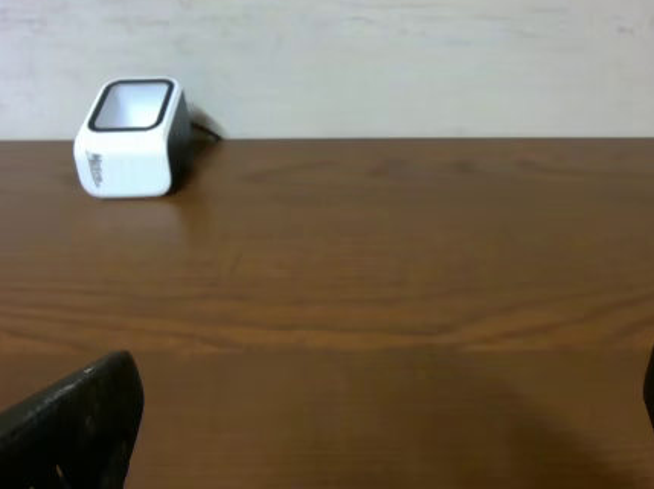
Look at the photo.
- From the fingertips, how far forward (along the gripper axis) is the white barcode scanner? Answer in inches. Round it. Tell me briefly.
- About 15 inches, forward only.
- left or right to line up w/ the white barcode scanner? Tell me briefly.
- Going by the photo, left.
